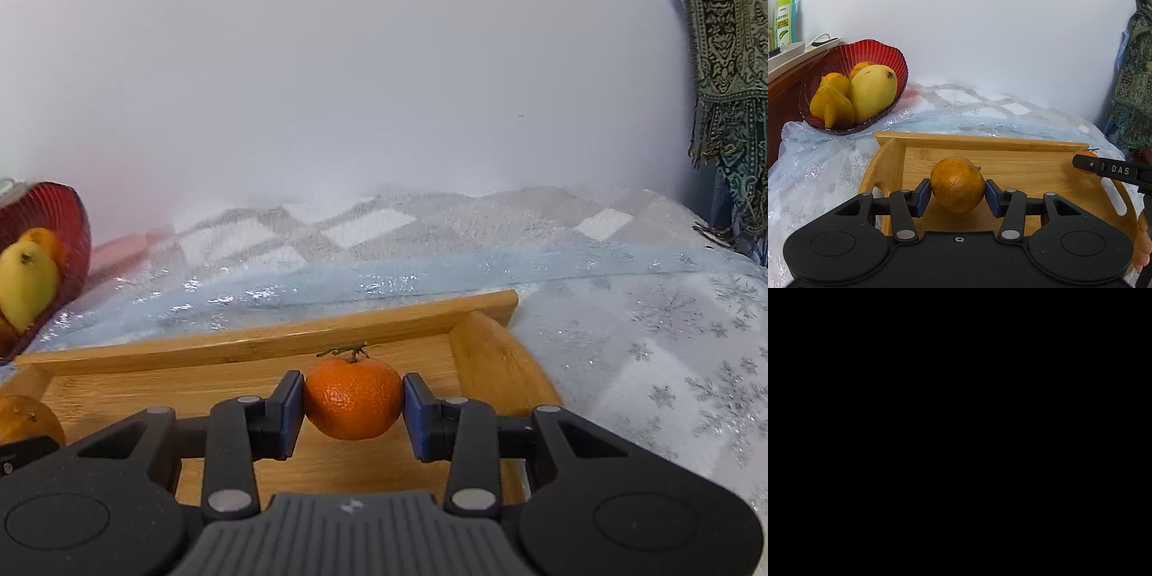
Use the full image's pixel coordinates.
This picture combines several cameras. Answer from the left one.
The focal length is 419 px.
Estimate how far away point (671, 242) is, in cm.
28.9
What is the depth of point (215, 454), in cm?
7.1
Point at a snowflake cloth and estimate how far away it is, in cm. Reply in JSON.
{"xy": [667, 371], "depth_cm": 18.8}
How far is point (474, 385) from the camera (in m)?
0.194
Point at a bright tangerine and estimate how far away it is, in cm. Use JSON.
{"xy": [354, 398], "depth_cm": 12.5}
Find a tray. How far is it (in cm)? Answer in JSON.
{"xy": [269, 337], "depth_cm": 23.7}
